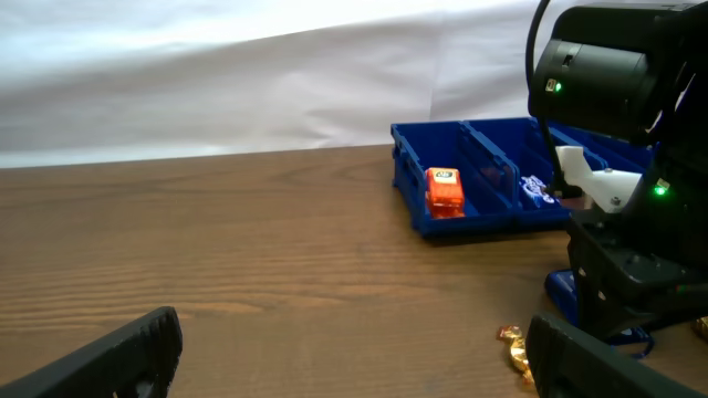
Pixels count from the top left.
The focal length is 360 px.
[request] Where along the depth axis is the surface at (x=381, y=38), counting from the camera? Roughly is fine. Don't use digits.
[reply] fifty-four centimetres
[request] Where along the depth axis is the surface at (x=243, y=82), counting from the camera? Roughly is fine. Don't use digits.
[reply] fifty-six centimetres
[request] Where along the depth axis is the surface at (x=134, y=137), counting from the camera? Roughly is fine. Don't use digits.
[reply] fifty-nine centimetres
[request] Where along the depth axis is the surface at (x=148, y=115), counting from the camera? Roughly is fine. Don't use digits.
[reply] fifty-eight centimetres
